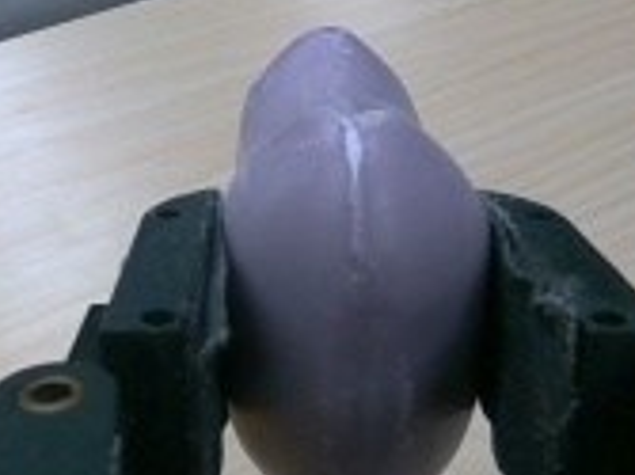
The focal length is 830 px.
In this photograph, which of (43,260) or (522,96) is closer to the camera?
(43,260)

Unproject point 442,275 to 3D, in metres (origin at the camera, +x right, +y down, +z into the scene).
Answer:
(0.013, 0.004, 0.086)

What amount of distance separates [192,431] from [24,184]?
0.977 feet

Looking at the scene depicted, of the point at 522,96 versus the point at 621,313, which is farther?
the point at 522,96

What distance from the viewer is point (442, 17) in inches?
17.54

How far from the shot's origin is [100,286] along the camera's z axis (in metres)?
0.295

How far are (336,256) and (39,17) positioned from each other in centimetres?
230.9

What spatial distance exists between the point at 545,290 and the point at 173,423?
0.122 feet

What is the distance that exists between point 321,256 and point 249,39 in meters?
0.374

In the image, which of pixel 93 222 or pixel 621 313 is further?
pixel 93 222

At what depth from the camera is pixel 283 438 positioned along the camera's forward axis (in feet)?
0.287

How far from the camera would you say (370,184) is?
0.274ft

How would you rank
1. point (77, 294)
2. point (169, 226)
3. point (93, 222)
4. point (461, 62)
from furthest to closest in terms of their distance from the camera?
point (461, 62) > point (93, 222) > point (77, 294) > point (169, 226)

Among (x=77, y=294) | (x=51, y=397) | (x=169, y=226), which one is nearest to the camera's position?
(x=51, y=397)

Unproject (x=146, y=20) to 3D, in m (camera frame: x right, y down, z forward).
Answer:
(-0.098, -0.124, 0.464)

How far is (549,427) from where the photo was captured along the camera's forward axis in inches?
3.07

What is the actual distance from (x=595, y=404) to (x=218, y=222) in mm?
47

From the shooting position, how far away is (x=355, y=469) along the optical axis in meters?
0.085

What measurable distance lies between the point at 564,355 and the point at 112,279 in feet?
0.795

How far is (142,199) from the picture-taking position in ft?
1.093

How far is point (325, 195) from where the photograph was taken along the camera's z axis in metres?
0.084

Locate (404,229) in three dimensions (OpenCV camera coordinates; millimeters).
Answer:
(9, -1, 84)

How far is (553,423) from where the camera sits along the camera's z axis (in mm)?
77
